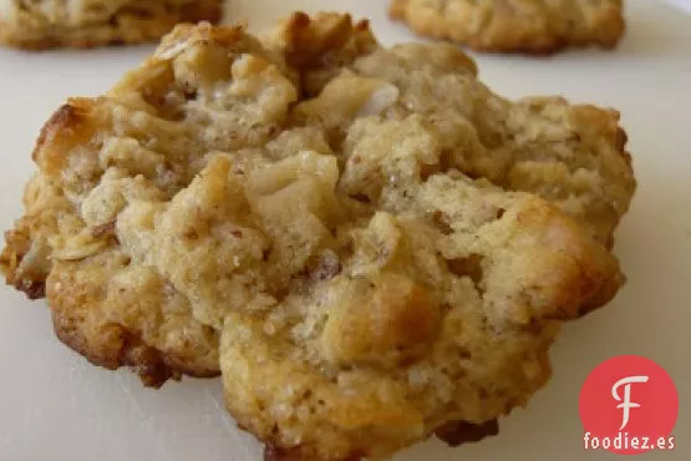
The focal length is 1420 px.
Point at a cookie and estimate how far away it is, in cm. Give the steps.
Pixel: (323, 232)
Endpoints: (24, 202), (616, 262)
Span in pixels = √((616 − 24)² + (262 − 202)²) = 595 px
Real span ≈ 7.0 cm
Distance from the camera = focal length × real span ÷ span in pixels = 1420 × 7.0 ÷ 595 = 16.7 cm
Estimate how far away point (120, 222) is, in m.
0.17
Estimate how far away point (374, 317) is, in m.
0.15
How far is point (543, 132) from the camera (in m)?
0.19
